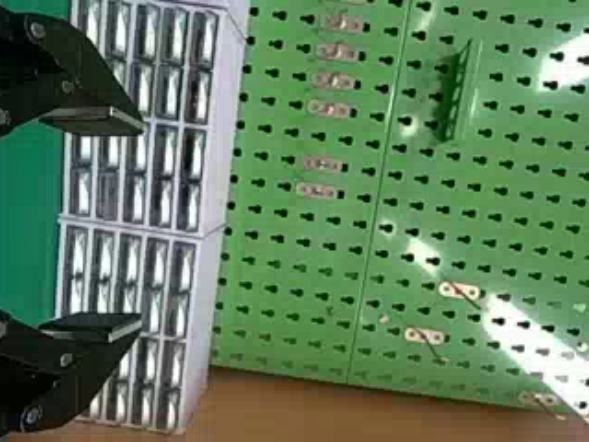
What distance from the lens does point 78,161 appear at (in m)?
0.607

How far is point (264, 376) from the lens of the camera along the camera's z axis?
2.775 ft

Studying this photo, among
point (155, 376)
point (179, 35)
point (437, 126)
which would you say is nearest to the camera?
point (179, 35)

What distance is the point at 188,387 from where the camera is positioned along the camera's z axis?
65.6 cm

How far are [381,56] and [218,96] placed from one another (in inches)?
12.14

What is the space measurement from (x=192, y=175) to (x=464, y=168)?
1.578 feet

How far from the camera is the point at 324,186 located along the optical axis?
741 mm

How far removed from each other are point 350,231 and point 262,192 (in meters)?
0.181

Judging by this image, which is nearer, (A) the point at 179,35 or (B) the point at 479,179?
(A) the point at 179,35

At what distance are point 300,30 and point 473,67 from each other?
11.92 inches

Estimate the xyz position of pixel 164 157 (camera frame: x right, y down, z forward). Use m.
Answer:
(-0.192, -0.094, 0.599)

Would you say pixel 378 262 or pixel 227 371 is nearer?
pixel 378 262

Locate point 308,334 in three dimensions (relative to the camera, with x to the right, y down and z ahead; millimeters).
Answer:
(28, 224, 783)

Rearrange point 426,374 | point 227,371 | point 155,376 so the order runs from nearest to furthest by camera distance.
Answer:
point 155,376, point 426,374, point 227,371

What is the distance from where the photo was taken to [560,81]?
685 millimetres

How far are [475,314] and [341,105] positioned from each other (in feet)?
1.555

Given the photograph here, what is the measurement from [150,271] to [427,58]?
59.5 cm

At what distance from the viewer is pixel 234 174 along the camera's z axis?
749 mm

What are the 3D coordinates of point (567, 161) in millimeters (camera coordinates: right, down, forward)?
(502, -110, 702)

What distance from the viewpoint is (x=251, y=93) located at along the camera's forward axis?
728 mm

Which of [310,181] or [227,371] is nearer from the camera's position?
[310,181]

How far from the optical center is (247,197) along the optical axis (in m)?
0.755

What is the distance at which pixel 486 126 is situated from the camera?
70.5 centimetres
